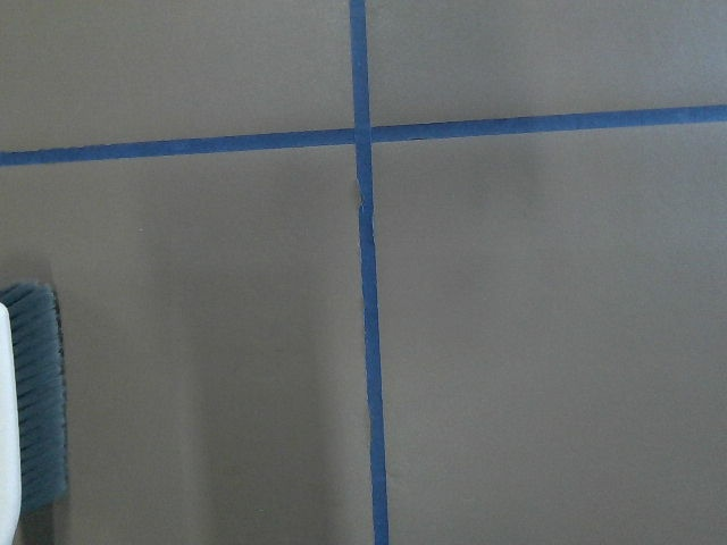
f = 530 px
- the spot at pixel (35, 309) distance from viewpoint: 0.353 m.
- the spot at pixel (381, 262) camera range: 0.343 m.
- the spot at pixel (275, 274) camera depth: 0.347 m.
- the spot at pixel (642, 109) camera range: 0.328 m.
- the spot at pixel (247, 86) range from camera: 0.342 m.
- distance the spot at pixel (284, 374) to the spot at pixel (247, 86): 0.190 m.
- distance camera to the spot at pixel (14, 405): 0.318 m.
- the spot at pixel (284, 374) observed depth: 0.350 m.
